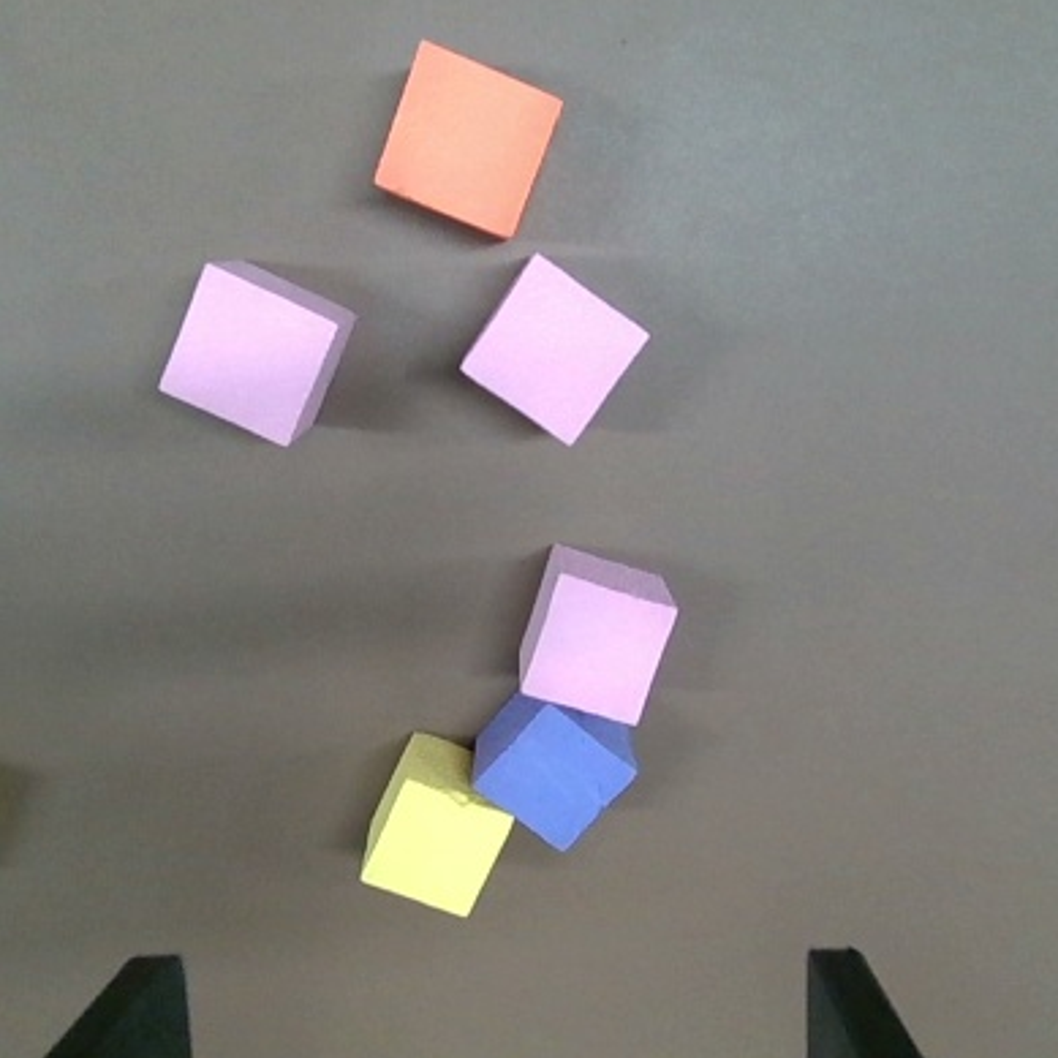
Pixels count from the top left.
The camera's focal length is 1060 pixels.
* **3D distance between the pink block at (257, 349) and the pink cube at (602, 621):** 194 millimetres
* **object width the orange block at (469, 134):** 60 millimetres
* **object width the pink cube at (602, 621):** 62 millimetres
